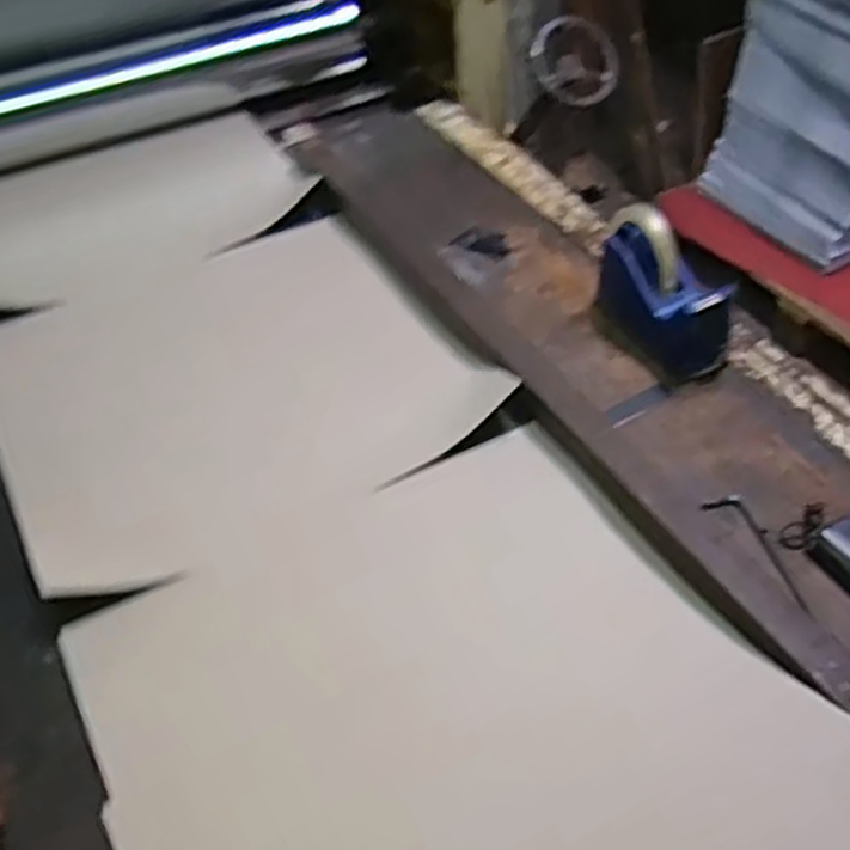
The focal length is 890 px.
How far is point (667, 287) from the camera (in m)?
0.844
